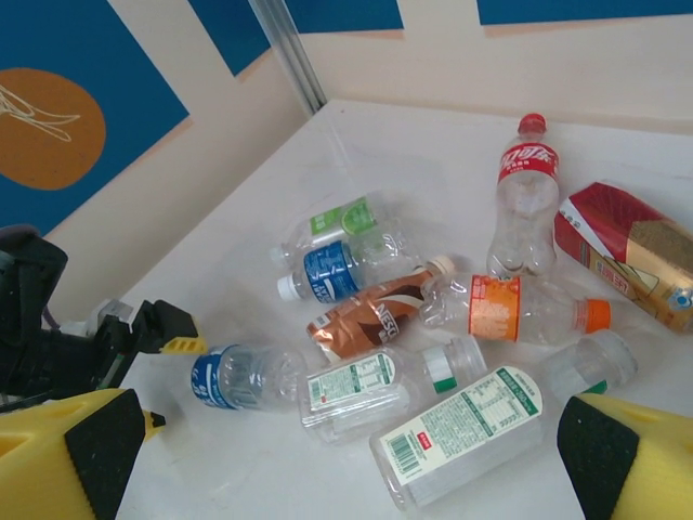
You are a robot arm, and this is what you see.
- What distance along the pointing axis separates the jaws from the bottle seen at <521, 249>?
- 29.2 cm.
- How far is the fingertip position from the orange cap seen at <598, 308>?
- 33.3 cm.
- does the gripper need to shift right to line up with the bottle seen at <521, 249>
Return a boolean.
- True
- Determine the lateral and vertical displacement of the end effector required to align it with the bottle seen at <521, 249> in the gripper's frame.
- 16.2 cm right, then 9.8 cm down.
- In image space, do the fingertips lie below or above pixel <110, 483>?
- Above.
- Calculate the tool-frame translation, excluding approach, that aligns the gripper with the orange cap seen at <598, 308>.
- 20.8 cm right, then 12.2 cm down.
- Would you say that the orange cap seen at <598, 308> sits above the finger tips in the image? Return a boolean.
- True.
